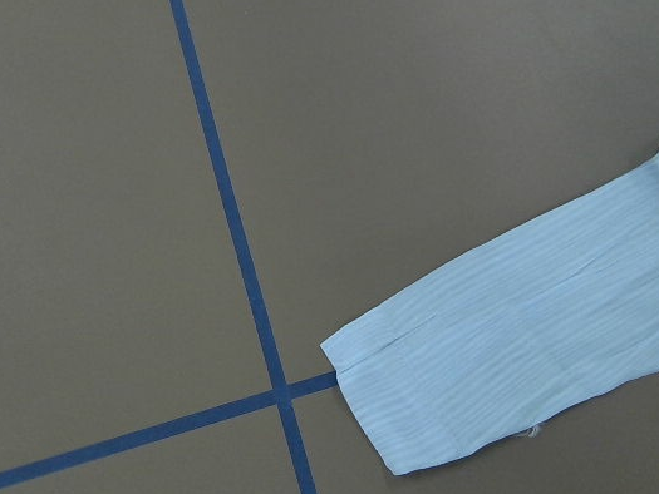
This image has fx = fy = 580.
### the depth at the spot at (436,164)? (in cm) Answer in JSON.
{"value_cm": 43.9}

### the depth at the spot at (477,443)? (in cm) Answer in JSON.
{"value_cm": 38.7}

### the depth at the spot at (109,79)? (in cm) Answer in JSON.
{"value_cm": 45.4}

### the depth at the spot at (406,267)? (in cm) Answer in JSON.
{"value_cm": 41.9}

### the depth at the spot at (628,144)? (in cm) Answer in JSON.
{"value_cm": 44.5}

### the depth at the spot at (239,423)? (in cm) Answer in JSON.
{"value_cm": 39.1}

